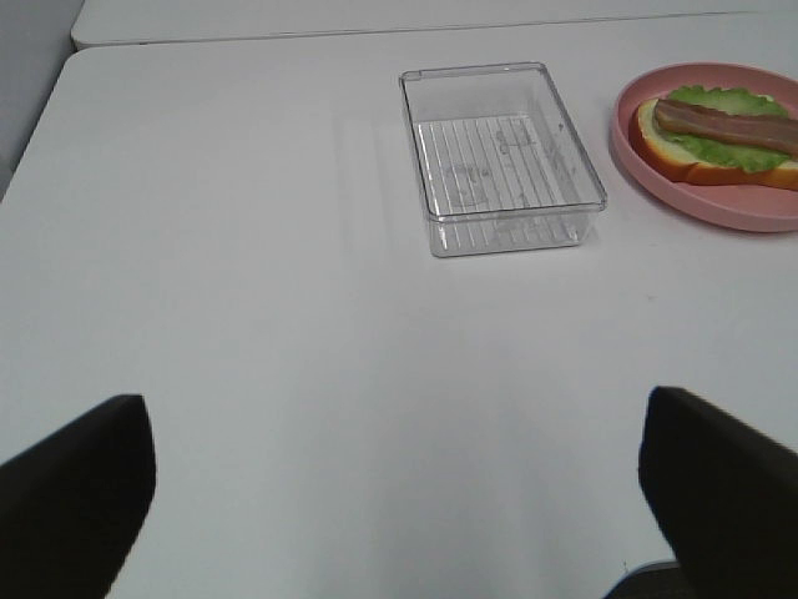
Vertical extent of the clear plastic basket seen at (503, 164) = 1.9 inches
